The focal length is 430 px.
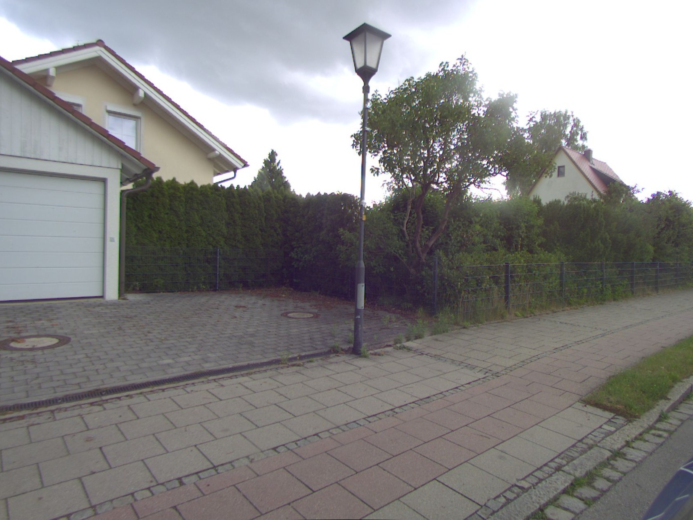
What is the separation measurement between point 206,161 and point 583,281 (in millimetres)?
13175

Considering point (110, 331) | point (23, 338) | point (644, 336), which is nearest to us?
point (23, 338)

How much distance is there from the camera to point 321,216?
11.6 metres

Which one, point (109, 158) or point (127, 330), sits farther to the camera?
point (109, 158)

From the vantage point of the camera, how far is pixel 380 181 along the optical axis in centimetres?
767

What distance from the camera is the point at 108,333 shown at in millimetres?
6046

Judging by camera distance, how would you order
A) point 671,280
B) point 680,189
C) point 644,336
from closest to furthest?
point 644,336
point 671,280
point 680,189

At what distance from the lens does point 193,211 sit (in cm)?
1091

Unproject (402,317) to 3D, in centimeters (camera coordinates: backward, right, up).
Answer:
(-798, 104, -104)

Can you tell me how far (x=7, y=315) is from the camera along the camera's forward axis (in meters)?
6.65

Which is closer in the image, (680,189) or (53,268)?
(53,268)

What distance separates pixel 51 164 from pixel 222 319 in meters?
4.13

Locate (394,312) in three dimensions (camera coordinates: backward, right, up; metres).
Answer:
(-8.56, 0.96, -1.01)

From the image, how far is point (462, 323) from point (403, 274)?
2.95 meters

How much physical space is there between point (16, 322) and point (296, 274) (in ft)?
22.3

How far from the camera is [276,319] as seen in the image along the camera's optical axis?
7.62m

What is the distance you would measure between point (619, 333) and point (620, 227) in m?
8.93

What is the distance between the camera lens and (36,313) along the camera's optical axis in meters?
6.90

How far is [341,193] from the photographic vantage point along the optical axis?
1103 centimetres

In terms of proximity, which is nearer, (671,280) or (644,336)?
(644,336)

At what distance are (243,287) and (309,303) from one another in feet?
10.2

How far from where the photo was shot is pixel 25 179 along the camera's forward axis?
7.67m

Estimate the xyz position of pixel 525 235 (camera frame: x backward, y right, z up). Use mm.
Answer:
(-12118, 5047, 652)
